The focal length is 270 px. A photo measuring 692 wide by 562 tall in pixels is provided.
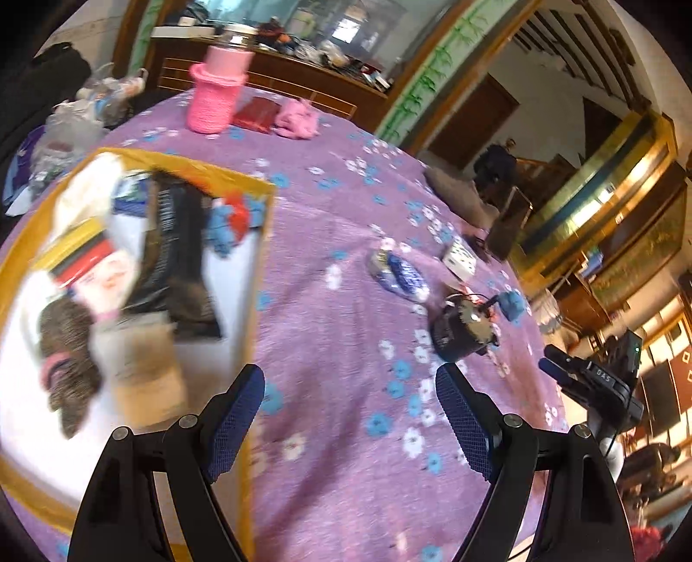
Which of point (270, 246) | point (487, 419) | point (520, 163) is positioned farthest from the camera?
point (520, 163)

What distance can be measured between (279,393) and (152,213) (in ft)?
0.540

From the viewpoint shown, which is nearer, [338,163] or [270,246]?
[270,246]

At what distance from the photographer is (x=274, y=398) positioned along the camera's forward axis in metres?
0.178

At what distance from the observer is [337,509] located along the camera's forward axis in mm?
146

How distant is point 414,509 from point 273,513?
0.119 meters

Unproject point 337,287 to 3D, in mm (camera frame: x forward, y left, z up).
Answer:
(268, 12, 7)

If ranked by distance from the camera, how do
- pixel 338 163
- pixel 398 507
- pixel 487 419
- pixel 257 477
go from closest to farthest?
1. pixel 487 419
2. pixel 257 477
3. pixel 398 507
4. pixel 338 163

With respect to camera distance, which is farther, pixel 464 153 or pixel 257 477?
pixel 464 153

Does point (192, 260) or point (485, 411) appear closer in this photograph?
point (485, 411)

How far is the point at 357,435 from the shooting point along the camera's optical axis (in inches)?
7.44

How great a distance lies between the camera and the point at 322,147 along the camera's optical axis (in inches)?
17.57

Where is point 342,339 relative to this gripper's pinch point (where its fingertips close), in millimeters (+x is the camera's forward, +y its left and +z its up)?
(106, 6, -5)

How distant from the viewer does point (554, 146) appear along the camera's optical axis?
3.063m

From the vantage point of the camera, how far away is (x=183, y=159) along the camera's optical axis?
8.18 inches

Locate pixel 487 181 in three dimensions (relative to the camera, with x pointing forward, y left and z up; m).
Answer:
(2.906, -1.786, 1.474)

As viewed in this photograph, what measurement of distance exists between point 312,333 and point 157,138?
353 millimetres

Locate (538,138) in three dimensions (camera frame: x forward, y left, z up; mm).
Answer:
(3172, -3289, 2719)

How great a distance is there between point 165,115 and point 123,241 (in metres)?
0.308

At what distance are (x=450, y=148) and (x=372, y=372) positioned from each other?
193.45 inches

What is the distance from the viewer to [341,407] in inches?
7.80

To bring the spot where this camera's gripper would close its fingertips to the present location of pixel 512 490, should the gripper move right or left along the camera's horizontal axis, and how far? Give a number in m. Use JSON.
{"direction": "right", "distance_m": 0.040}

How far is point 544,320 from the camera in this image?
229.7cm

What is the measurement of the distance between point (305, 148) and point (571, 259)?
2.527m

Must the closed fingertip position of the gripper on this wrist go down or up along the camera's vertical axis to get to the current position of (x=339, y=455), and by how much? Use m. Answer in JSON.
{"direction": "down", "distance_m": 0.085}

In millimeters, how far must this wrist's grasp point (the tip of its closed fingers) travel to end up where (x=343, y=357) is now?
97

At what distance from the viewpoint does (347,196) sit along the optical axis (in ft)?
1.257
